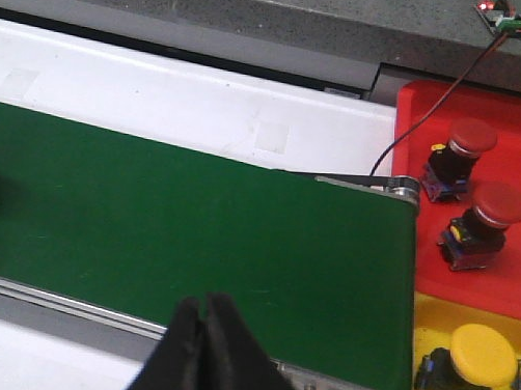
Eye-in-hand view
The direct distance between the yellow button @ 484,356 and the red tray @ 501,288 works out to 0.137 meters.
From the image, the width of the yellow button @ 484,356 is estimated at 0.037 meters.
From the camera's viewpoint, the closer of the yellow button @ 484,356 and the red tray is the yellow button.
